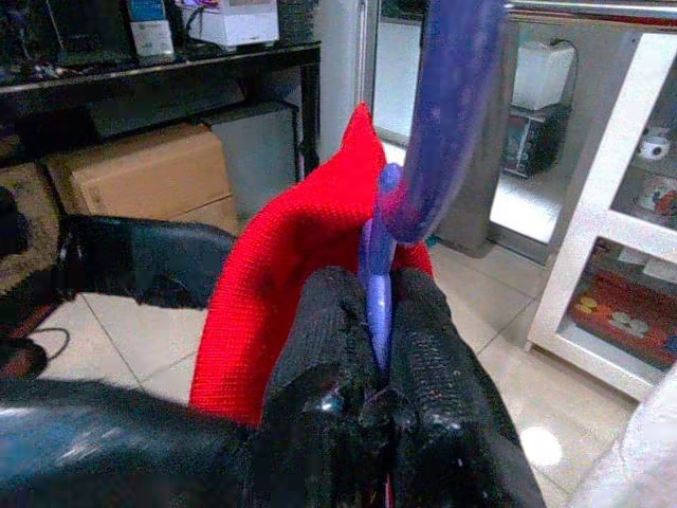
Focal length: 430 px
**Question:** Say the depth of the spot at pixel <263, 358>.
**Answer:** 10.1 cm

**Question:** Say the depth of the spot at pixel <132, 82>.
**Answer:** 108.8 cm

**Question:** Say the depth of the spot at pixel <273, 243>.
**Answer:** 9.7 cm

**Question:** Say the depth of the spot at pixel <90, 34>.
**Answer:** 101.8 cm

**Question:** Say the depth of the spot at pixel <254, 363>.
**Answer:** 10.0 cm

**Question:** Say the depth of the spot at pixel <105, 202>.
**Answer:** 115.2 cm

**Question:** How far is the spot at pixel <177, 68> from where the picture was taken?
**Answer:** 114.1 cm

